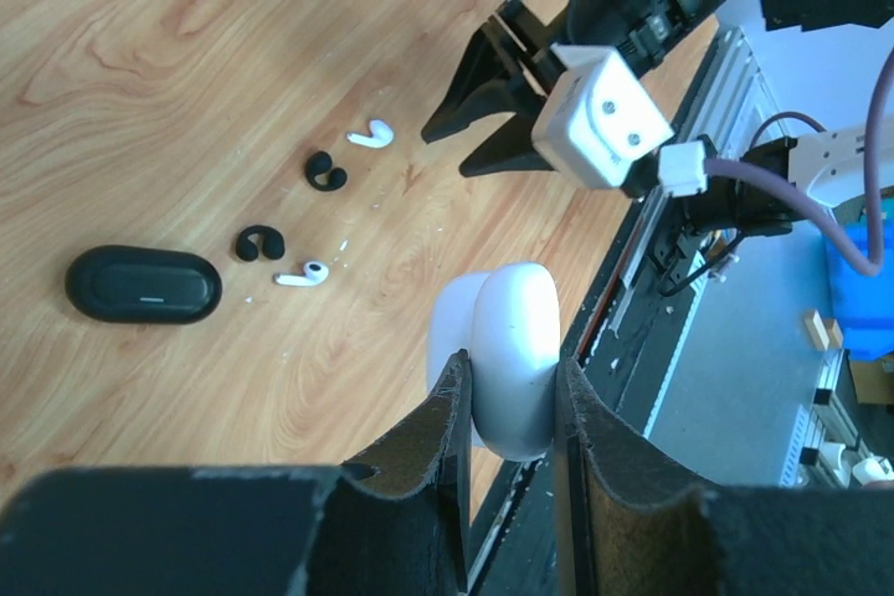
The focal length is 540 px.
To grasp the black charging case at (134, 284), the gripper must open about 3.8 centimeters.
